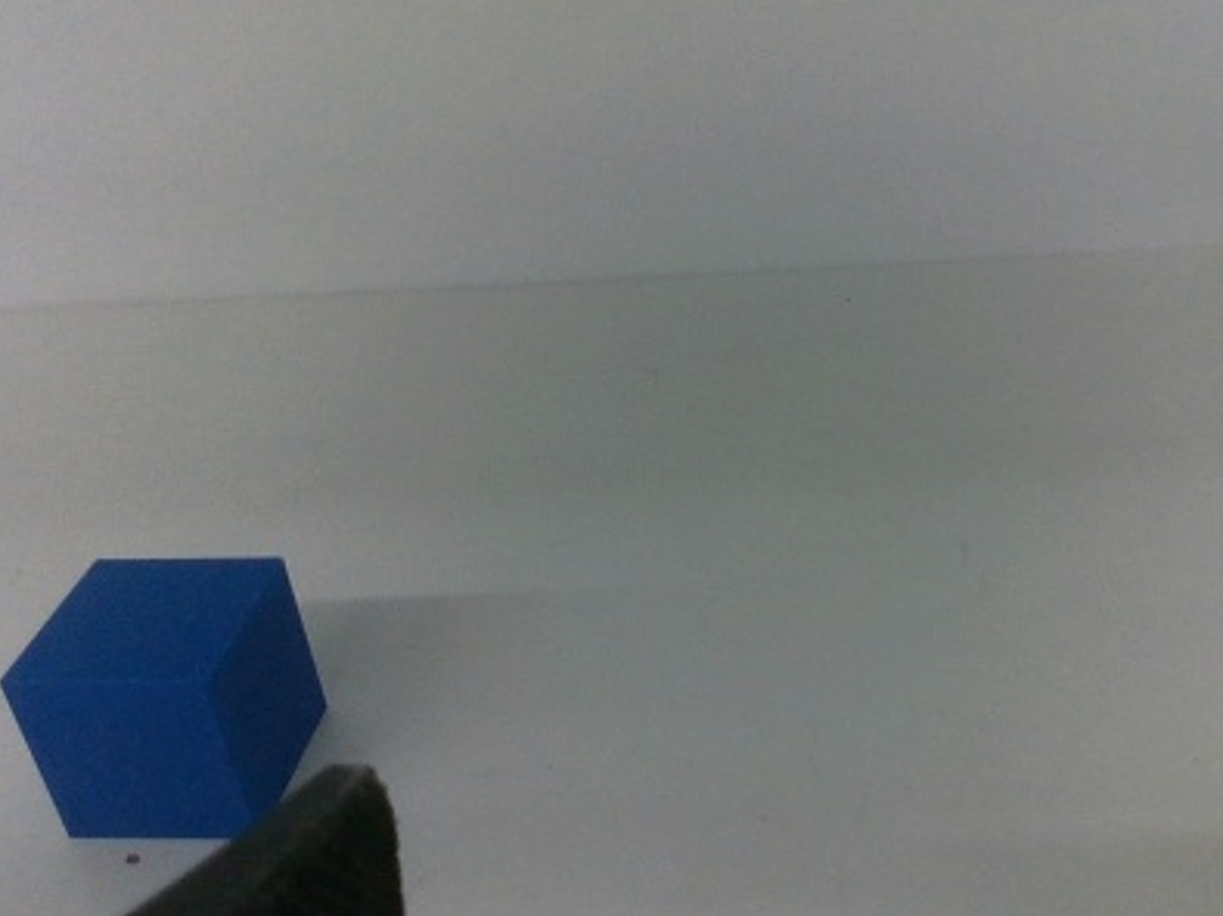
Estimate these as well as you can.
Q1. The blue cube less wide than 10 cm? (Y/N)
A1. Y.

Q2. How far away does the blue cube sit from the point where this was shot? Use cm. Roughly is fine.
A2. 32

